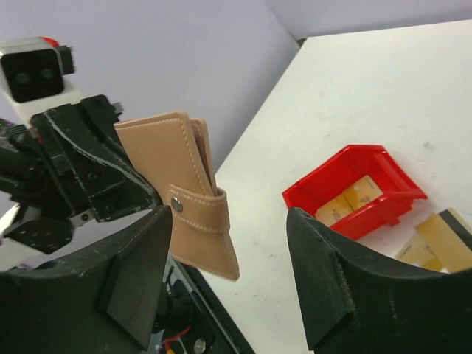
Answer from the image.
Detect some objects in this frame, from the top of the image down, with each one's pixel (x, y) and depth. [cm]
red plastic bin: [353, 162]; 48.2 cm
yellow box: [365, 190]; 48.9 cm
yellow box: [335, 210]; 50.3 cm

